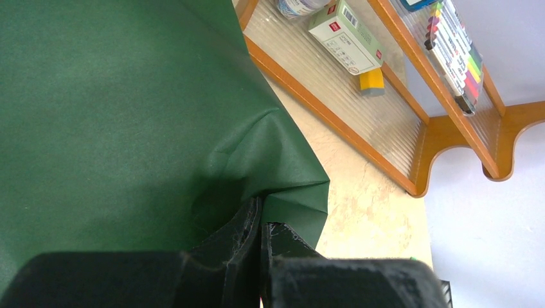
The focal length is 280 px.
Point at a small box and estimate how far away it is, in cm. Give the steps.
Location: (344, 38)
Edge pixels: (331, 54), (364, 27)
Size in pixels = √((364 - 331)² + (54 - 27)²) = 43 px
Actual size ≈ 5.8 cm
Depth = focal length · actual size / size in pixels = 280 · 5.8 / 43 = 37.8 cm
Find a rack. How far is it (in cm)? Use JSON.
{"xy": [335, 119], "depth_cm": 42.7}
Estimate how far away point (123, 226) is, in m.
0.13
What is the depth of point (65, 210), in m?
0.13
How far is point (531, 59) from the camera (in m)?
0.49
